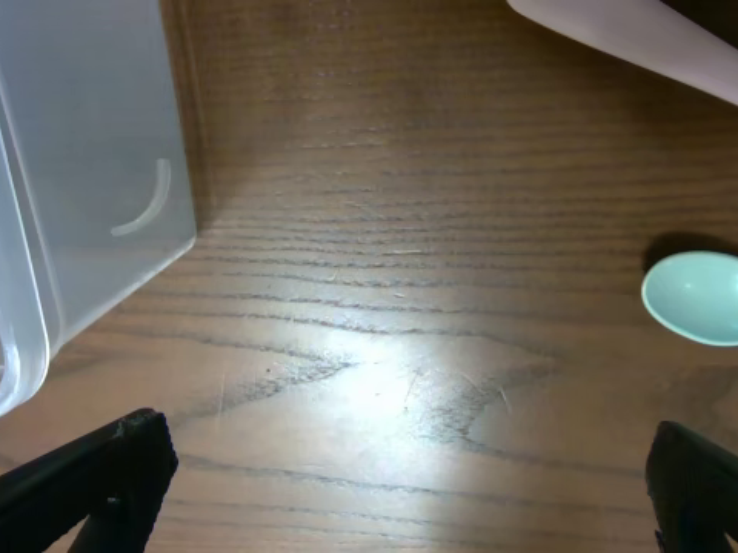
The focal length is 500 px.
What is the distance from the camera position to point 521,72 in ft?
0.536

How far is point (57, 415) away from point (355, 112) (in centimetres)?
19.9

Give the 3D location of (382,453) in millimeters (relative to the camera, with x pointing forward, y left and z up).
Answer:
(222, -6, -79)

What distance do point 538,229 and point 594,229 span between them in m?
0.020

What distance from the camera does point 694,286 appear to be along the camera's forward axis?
6.65 inches

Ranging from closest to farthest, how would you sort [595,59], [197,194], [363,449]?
[595,59], [197,194], [363,449]

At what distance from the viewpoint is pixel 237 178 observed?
0.192m

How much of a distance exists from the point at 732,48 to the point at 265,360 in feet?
0.664

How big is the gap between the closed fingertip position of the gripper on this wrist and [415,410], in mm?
120

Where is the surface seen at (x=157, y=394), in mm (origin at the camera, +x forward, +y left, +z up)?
(230, 94, -53)

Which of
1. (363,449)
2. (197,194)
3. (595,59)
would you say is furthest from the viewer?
(363,449)

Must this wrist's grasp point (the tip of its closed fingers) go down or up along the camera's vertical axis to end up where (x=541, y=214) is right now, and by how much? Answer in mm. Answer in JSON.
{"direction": "up", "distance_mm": 57}

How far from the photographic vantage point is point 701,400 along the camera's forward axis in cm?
19.0

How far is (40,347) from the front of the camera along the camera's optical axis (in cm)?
10.6

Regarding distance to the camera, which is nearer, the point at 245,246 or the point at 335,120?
the point at 335,120

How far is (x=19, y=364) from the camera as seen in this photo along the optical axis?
10.3 cm

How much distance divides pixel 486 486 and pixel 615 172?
5.65 inches

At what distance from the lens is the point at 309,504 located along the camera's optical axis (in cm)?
23.8

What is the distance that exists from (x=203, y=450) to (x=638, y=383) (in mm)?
193

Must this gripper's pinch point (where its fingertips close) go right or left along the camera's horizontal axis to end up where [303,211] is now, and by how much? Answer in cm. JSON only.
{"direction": "left", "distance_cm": 3.1}

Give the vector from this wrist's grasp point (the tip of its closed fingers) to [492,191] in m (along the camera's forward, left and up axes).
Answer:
(0.083, -0.038, 0.065)

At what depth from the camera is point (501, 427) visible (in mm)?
208

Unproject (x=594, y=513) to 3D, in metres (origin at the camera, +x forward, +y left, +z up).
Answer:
(0.215, -0.100, -0.106)

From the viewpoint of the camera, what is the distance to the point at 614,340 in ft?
0.616

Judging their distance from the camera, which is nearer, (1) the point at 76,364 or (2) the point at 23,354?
(2) the point at 23,354

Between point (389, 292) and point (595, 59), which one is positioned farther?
point (389, 292)

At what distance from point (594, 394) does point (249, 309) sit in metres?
0.145
